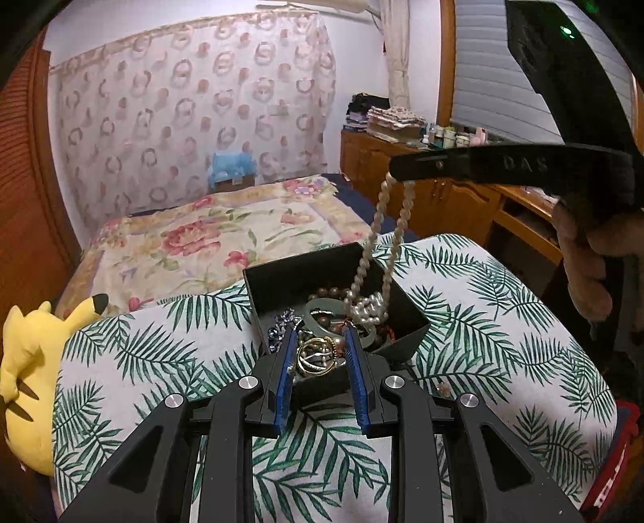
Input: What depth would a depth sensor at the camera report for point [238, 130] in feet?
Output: 5.3 feet
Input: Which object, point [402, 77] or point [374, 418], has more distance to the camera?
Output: point [402, 77]
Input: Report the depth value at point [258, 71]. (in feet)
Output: 4.5 feet
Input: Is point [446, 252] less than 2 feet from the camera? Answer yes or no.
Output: yes
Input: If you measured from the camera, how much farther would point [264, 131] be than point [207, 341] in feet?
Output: 4.8 feet
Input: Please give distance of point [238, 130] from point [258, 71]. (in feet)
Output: 1.7 feet
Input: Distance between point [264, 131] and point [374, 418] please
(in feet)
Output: 6.8 feet
